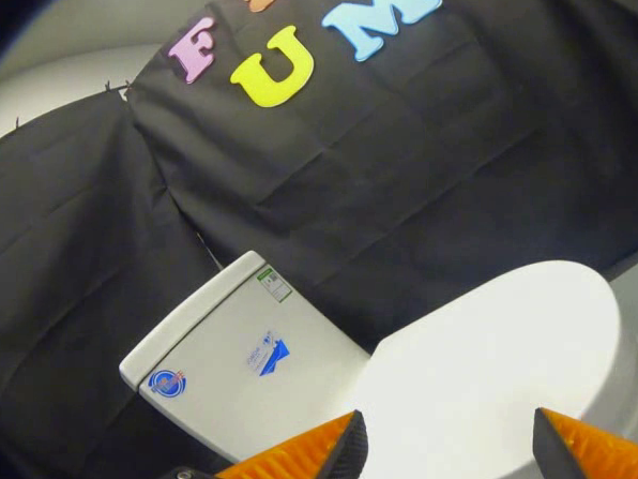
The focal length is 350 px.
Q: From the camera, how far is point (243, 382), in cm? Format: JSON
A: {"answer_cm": 47.0}
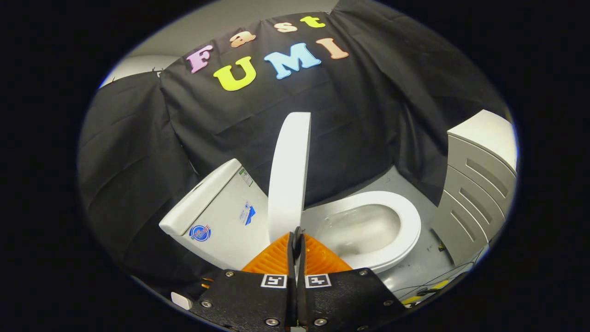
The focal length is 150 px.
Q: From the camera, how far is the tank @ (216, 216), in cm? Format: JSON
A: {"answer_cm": 29.9}
